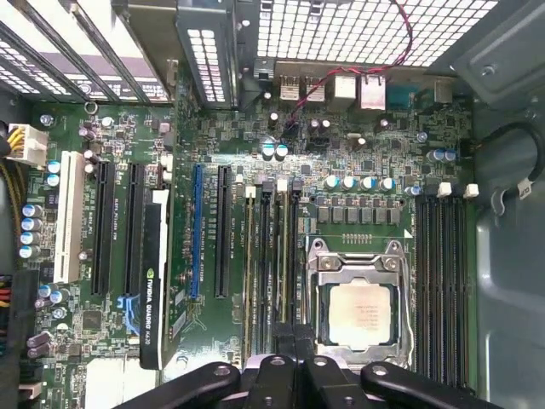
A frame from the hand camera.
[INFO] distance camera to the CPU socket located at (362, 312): 23.2 centimetres
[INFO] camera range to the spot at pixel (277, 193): 23.5 centimetres
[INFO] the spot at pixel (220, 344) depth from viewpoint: 23.1 centimetres
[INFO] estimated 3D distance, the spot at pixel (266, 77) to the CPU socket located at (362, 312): 17.2 centimetres
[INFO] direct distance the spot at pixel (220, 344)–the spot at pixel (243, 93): 17.8 centimetres
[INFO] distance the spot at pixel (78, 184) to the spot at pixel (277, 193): 13.3 centimetres
